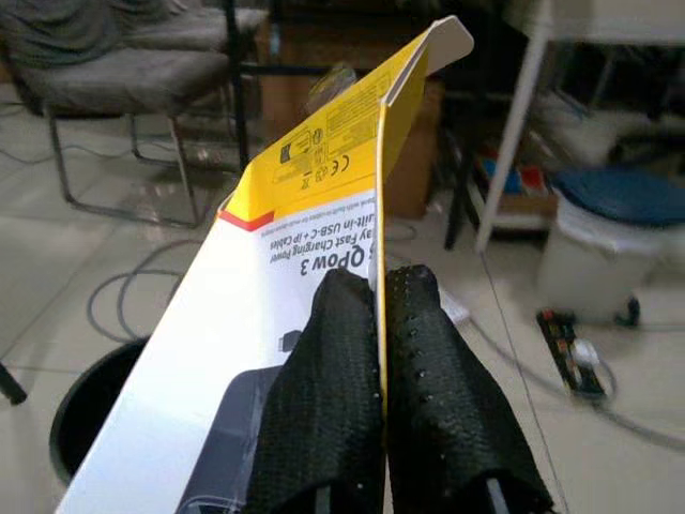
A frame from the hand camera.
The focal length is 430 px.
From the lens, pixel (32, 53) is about 45 inches away.
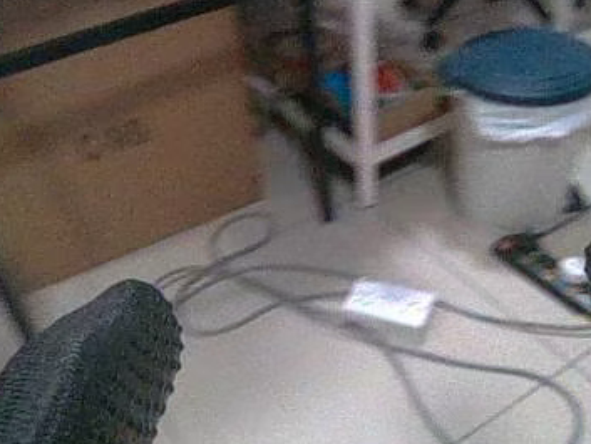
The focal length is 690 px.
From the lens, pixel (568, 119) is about 43 inches away.
